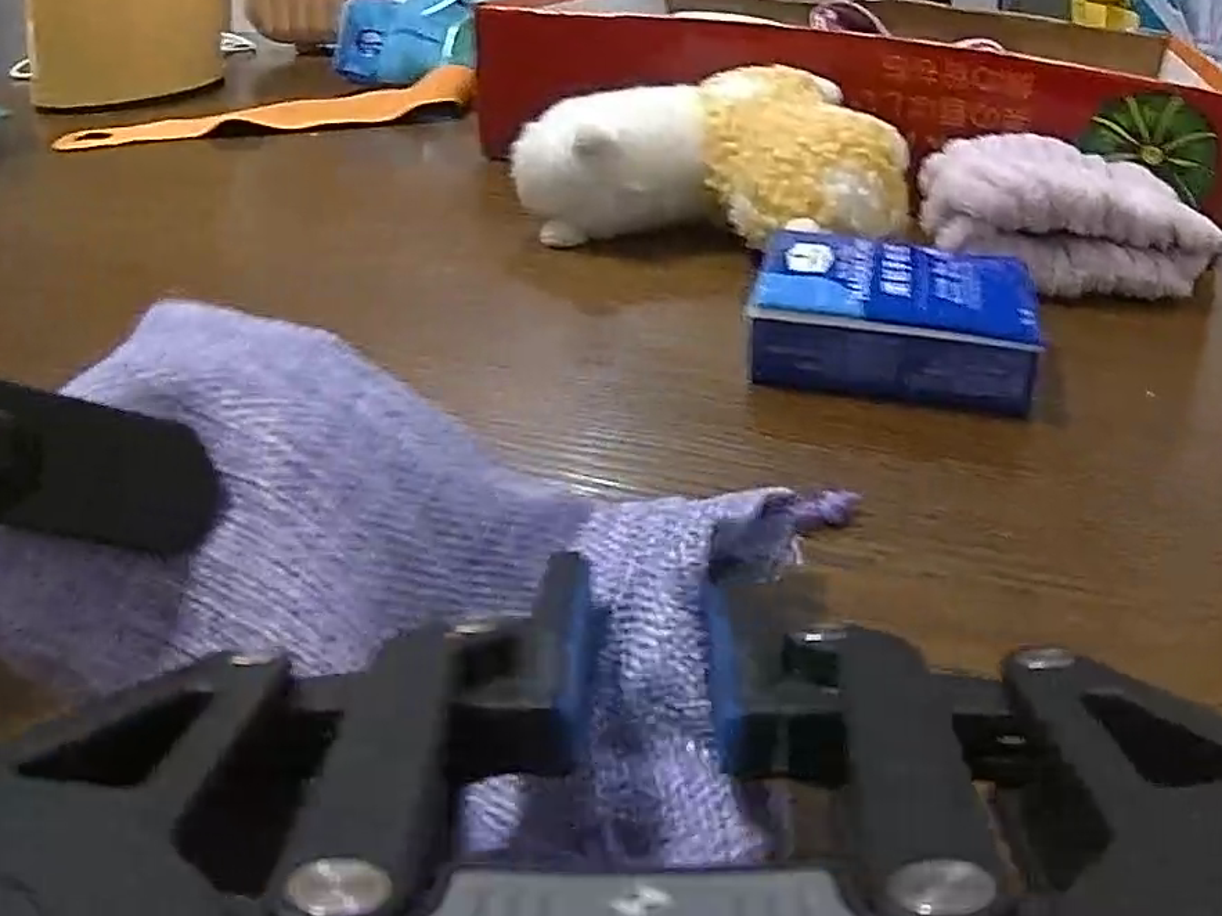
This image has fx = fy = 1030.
**What would a ruler say the blue packet is, lengthwise?
1) 7 centimeters
2) 5 centimeters**
1)

**How far is the blue packet from me, looking through this camera?
1) 14 centimeters
2) 43 centimeters
3) 24 centimeters**
3)

